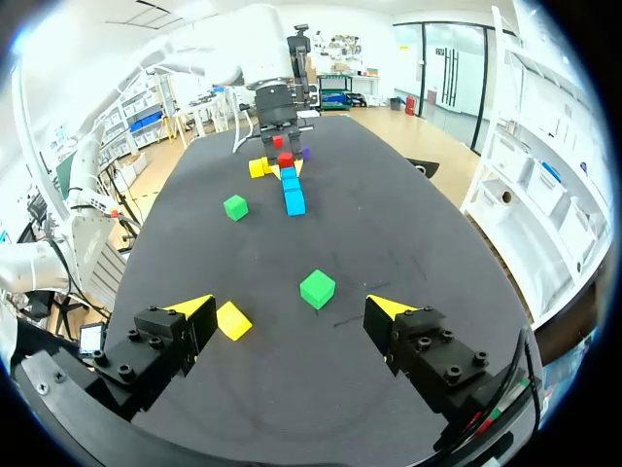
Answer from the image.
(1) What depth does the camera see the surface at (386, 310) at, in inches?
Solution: 3.3 in.
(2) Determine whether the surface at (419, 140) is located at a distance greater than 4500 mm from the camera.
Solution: No.
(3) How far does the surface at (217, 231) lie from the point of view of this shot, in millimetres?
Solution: 343 mm.
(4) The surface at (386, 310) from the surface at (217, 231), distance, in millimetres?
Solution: 318 mm.
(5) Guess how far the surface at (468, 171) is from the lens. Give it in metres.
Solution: 1.885 m.
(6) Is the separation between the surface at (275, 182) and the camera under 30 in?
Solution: Yes.
